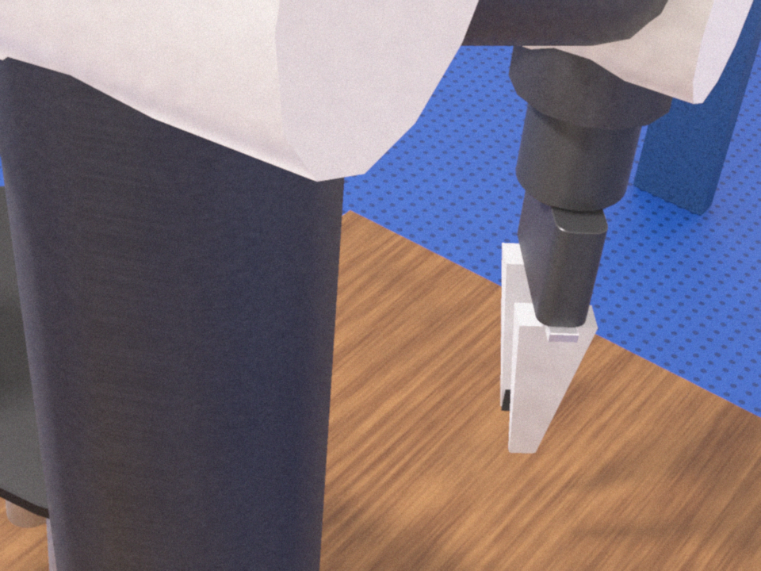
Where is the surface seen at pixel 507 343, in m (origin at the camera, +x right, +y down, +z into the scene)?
(0.075, 0.034, 0.853)

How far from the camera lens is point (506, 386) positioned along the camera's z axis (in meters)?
0.875

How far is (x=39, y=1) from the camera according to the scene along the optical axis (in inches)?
10.61

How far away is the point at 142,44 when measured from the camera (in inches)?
10.38

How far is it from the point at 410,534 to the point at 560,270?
24.8 centimetres

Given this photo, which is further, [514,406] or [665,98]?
[514,406]

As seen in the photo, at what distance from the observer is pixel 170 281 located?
1.072ft

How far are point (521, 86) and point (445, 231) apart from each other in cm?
185.8

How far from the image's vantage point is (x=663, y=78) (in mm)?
652

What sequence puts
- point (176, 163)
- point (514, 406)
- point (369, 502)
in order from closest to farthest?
point (176, 163), point (514, 406), point (369, 502)

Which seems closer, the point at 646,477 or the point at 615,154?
the point at 615,154

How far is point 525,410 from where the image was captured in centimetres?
82.8

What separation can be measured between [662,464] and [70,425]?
2.215 ft

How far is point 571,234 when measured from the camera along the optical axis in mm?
727

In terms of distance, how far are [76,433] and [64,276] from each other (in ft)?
0.183

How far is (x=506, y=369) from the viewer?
0.866 meters

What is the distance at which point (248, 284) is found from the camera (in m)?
0.334

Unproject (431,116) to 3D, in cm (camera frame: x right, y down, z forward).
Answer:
(10.1, -33.3, 286.1)

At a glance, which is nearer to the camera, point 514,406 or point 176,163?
point 176,163

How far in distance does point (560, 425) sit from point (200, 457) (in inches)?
26.02

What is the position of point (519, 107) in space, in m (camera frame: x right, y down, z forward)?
(0.281, -0.360, 2.924)

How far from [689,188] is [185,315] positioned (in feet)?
7.925

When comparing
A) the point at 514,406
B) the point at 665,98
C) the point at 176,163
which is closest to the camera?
the point at 176,163
